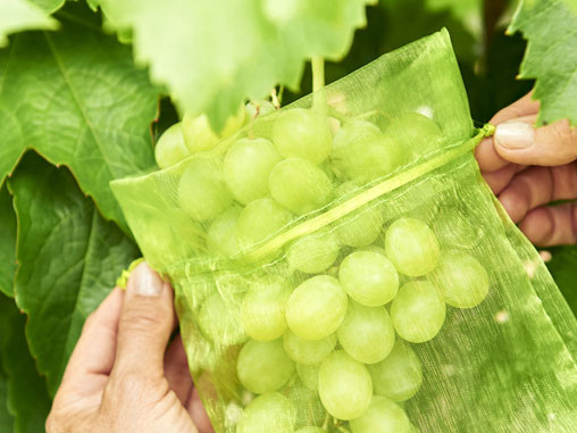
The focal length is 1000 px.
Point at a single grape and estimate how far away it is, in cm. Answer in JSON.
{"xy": [344, 385], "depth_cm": 31.5}
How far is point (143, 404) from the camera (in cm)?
36.1
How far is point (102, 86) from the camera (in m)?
0.37
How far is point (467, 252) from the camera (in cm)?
32.8
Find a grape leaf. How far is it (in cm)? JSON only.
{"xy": [61, 260], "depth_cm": 38.3}
